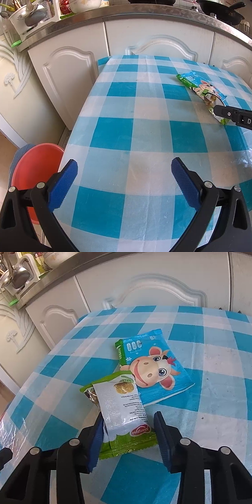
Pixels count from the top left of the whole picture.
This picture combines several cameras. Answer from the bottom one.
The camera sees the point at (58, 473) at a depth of two inches.
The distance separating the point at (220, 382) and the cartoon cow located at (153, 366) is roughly three inches.
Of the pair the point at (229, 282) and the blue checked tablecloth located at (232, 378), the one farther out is the point at (229, 282).
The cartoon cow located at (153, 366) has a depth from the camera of six inches.
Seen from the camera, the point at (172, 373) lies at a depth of six inches.
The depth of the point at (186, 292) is ten inches.
